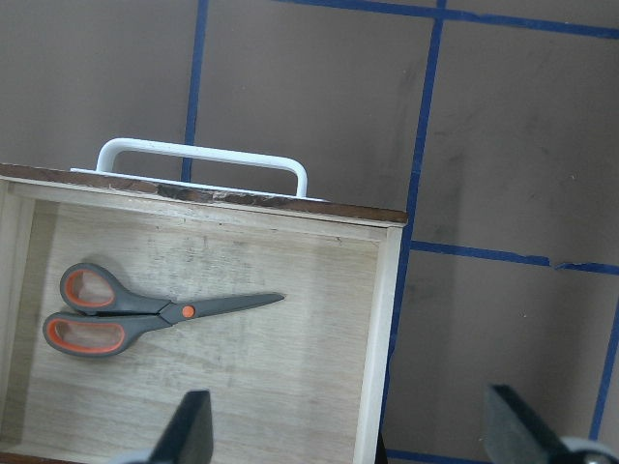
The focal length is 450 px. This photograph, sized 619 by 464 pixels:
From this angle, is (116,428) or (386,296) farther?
(116,428)

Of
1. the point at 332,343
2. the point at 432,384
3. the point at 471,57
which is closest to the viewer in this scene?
the point at 332,343

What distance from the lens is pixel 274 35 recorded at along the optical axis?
0.46m

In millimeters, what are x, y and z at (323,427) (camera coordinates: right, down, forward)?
(7, 165, 370)

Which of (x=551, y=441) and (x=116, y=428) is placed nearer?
(x=551, y=441)

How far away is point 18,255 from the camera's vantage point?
37.5 centimetres

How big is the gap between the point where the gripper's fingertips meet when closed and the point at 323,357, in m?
0.22

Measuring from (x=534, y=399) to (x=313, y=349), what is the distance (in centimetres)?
28.0

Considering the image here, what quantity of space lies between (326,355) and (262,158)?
0.558 ft

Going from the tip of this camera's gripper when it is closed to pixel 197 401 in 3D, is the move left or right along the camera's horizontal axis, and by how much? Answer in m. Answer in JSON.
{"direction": "left", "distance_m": 0.046}

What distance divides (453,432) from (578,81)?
0.40 metres

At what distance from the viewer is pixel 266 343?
14.76 inches

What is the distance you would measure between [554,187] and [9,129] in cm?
58.6

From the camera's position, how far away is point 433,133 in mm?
465

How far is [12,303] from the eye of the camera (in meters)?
0.37

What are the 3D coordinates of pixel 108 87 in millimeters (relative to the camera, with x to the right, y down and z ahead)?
(-219, -150, 474)

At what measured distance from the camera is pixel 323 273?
37.7 centimetres

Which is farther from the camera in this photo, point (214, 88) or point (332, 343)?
point (214, 88)

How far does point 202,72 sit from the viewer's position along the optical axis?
18.44 inches

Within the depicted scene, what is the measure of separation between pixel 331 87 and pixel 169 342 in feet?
0.96

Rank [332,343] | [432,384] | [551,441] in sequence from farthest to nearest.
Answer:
1. [432,384]
2. [332,343]
3. [551,441]

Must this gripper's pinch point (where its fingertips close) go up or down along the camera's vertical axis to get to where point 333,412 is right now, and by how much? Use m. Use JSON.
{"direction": "down", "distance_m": 0.092}

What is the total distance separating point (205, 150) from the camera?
35.1 cm

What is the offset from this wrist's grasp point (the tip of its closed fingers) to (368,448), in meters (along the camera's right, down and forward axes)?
(0.030, 0.109, 0.185)

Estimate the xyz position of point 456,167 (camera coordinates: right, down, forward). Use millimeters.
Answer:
(148, -64, 468)

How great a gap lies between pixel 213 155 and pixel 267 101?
0.14 metres

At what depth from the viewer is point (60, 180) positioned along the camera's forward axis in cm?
32.2
